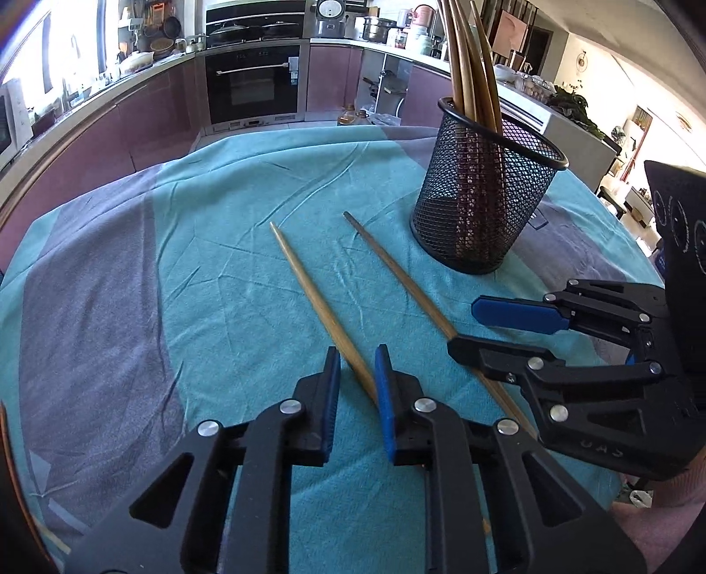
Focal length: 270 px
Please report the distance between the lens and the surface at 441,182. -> The depth is 155 millimeters.
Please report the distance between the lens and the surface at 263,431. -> The depth is 63 millimeters.
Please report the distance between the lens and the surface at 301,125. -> The depth is 2002 millimeters.
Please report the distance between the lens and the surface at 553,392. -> The depth is 78 millimeters.
